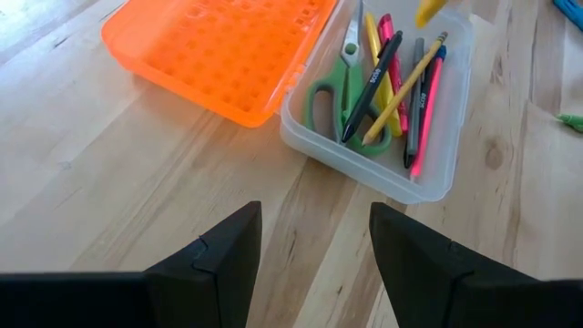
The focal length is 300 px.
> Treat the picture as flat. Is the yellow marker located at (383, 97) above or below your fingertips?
above
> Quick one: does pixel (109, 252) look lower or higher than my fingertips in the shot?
lower
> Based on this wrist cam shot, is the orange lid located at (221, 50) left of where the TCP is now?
yes
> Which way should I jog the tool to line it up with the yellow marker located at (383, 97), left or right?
right
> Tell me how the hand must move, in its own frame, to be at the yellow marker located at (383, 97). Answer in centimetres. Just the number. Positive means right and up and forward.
(6.9, 2.5, 16.9)
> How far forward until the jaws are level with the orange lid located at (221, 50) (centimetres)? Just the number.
17.3
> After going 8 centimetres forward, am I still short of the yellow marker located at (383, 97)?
yes
